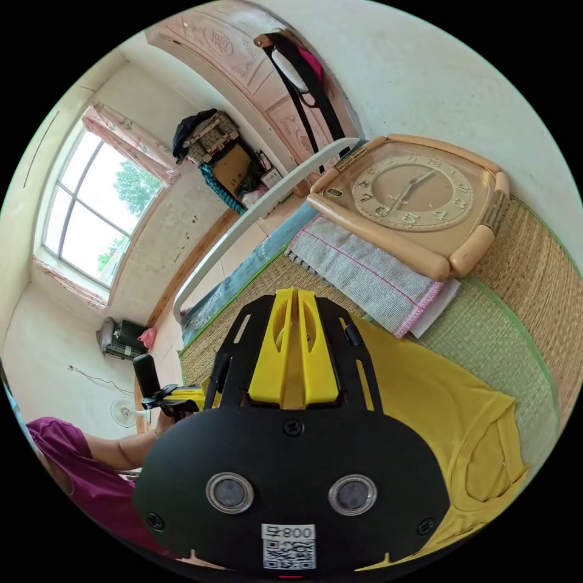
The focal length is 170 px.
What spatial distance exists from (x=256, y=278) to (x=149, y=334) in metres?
3.590

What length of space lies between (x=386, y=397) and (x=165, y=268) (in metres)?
3.683

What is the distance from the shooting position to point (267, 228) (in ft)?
6.030

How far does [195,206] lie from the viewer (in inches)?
92.71

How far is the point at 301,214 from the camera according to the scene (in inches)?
20.16

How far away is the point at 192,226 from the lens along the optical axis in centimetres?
255.2

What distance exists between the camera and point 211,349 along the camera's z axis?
0.497 meters

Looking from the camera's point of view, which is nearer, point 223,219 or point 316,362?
point 316,362

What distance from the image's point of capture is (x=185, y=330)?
0.619 metres

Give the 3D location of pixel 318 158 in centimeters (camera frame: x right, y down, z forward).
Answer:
(8.8, -42.8, 42.9)

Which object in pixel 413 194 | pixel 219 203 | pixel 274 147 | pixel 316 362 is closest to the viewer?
pixel 316 362

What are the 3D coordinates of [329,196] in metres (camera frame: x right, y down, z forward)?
(0.097, -0.245, 0.375)

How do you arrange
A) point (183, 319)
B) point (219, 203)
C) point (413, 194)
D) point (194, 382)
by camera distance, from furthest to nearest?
1. point (219, 203)
2. point (183, 319)
3. point (194, 382)
4. point (413, 194)

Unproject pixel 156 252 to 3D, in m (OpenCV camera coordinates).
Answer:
(-2.459, -0.781, 2.503)

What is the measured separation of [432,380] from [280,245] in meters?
0.497

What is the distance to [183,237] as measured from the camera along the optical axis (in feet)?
8.516

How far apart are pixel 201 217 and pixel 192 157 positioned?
1.422m

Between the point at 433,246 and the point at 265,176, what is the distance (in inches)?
75.86

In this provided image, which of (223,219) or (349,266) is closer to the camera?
(349,266)

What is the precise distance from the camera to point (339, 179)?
390 millimetres

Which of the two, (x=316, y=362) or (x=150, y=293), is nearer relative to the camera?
(x=316, y=362)

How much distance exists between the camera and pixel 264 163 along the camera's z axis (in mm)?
1539

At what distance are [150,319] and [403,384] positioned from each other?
4.441 m
